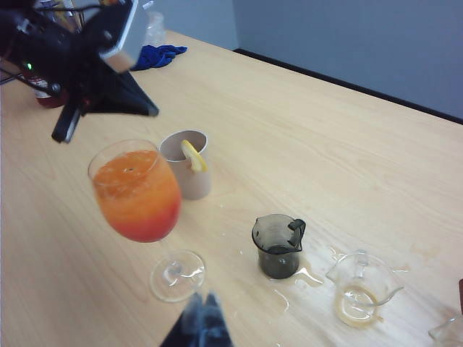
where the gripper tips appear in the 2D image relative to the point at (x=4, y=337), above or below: above
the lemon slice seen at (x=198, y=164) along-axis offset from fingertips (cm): 33.7
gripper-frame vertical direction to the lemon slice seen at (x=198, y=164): down
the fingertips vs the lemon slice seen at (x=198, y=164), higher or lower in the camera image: lower
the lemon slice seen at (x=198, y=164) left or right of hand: left
